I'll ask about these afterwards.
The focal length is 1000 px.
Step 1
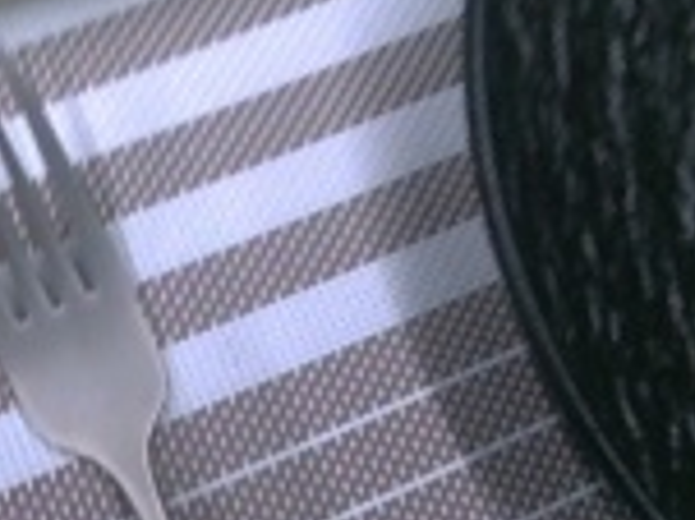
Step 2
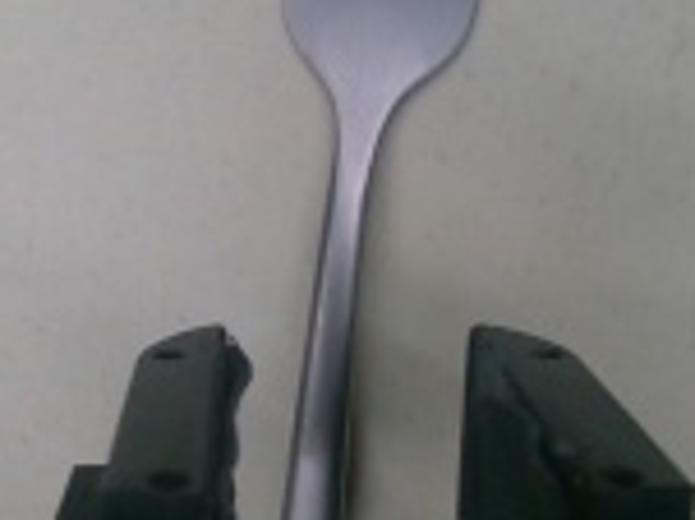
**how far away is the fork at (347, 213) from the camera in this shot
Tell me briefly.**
Roughly 12.8 cm.

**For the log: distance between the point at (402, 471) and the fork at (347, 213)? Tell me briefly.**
roughly 3.5 cm

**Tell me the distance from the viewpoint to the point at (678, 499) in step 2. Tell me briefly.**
Close to 7.2 cm.

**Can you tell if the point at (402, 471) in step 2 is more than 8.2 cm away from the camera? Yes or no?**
yes

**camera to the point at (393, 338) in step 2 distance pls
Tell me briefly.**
13.0 cm, roughly.

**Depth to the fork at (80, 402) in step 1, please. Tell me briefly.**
Roughly 15.3 cm from the viewpoint.

